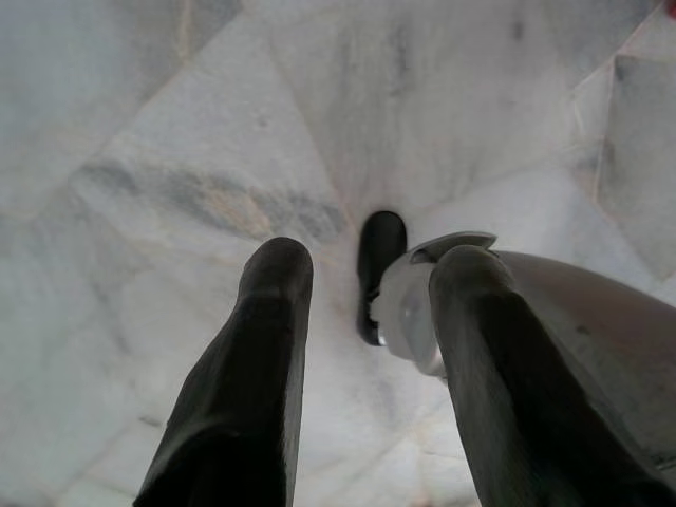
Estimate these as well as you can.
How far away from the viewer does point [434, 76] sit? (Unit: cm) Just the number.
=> 59.7
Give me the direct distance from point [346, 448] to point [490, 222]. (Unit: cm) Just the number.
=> 41.1
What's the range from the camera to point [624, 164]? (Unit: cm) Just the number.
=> 62.4
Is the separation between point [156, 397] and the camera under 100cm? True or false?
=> true
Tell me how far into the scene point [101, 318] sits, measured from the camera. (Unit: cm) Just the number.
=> 62.6
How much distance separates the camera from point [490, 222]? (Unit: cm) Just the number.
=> 62.6
